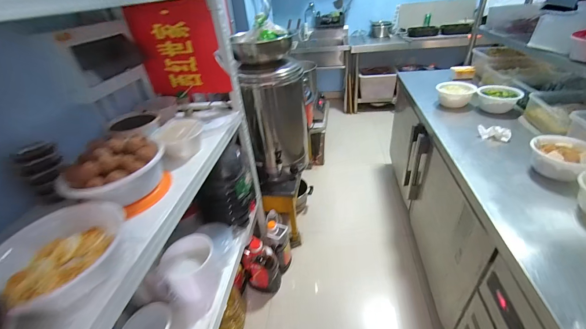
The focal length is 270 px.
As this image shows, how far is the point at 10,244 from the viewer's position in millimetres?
545

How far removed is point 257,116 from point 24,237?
3.460 feet

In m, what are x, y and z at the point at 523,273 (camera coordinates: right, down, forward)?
(0.551, 0.261, 0.638)

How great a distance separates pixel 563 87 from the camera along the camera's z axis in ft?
4.43

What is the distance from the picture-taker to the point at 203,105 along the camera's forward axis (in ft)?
3.90

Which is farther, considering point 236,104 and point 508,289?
point 236,104

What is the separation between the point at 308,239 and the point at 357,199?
0.59 metres

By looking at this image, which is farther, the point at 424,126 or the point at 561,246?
the point at 424,126

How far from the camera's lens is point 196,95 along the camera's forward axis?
1231 millimetres

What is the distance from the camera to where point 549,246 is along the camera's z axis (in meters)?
0.69

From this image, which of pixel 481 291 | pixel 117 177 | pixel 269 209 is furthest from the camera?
pixel 269 209

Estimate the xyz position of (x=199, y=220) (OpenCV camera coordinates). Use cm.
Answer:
(-43.3, 25.7, 123.6)

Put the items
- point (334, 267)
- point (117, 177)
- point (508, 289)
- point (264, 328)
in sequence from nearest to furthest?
point (117, 177) < point (508, 289) < point (264, 328) < point (334, 267)

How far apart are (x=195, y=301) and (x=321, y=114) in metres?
1.95

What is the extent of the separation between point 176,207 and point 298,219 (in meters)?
1.38

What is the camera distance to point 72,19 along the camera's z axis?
819mm

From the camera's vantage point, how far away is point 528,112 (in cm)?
126.4

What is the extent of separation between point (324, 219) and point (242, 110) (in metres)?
1.32

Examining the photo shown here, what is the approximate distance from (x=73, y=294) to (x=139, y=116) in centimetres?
71.5

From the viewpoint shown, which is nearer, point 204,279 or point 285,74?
point 204,279

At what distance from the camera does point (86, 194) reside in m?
0.60

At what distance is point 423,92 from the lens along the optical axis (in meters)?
1.68

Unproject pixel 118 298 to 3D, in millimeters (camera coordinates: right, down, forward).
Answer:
(-330, 252, 505)
